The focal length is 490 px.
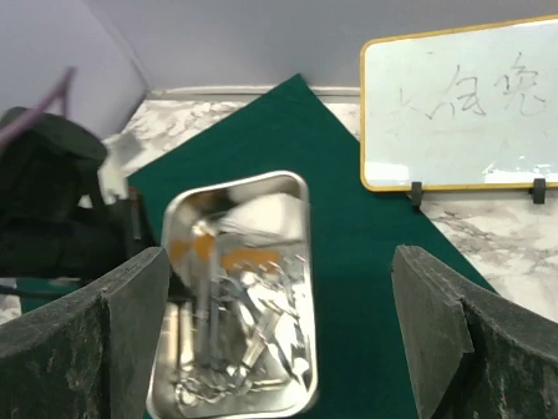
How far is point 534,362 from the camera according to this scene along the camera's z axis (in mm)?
64

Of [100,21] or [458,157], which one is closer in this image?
[458,157]

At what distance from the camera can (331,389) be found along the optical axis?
550 millimetres

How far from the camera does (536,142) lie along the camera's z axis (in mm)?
581

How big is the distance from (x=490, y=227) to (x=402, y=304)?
1.685 ft

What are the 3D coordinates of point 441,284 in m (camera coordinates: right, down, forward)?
(0.036, 0.017, 0.107)

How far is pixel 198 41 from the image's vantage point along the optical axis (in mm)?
905

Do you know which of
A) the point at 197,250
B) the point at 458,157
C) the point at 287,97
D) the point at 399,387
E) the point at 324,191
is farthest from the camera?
the point at 287,97

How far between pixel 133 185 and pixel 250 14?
0.36 metres

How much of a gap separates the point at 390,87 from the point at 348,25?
15.4cm

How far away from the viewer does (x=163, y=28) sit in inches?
35.84

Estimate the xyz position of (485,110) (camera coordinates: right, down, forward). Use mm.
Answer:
(263, -126, 608)

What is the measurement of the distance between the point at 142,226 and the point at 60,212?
0.05 meters

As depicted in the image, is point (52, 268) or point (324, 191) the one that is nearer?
point (52, 268)

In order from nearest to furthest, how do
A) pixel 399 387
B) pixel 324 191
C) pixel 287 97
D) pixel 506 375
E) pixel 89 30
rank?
1. pixel 506 375
2. pixel 399 387
3. pixel 324 191
4. pixel 287 97
5. pixel 89 30

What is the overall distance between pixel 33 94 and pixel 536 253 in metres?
0.83

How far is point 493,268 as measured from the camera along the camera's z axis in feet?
1.86

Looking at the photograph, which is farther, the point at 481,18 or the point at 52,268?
the point at 481,18

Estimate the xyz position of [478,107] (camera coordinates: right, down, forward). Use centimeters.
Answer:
(25.6, -13.0, 61.1)

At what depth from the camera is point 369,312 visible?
0.59m

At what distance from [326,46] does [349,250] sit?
13.99 inches

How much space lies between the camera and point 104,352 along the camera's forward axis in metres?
0.10

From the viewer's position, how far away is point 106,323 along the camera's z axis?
102 millimetres
